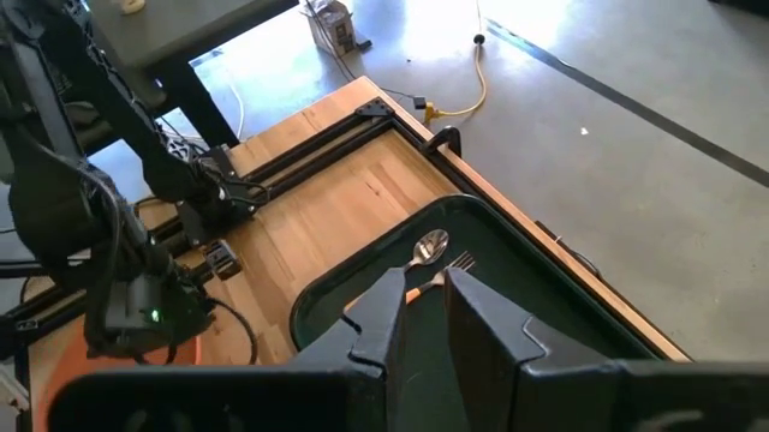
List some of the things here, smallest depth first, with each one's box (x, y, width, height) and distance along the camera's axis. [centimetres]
1. dark green tray: [290, 196, 366, 236], 57.7 cm
2. metal spoon: [404, 229, 45, 43], 59.6 cm
3. yellow extension cord: [424, 0, 64, 125], 192.6 cm
4. cardboard box: [302, 0, 54, 56], 230.0 cm

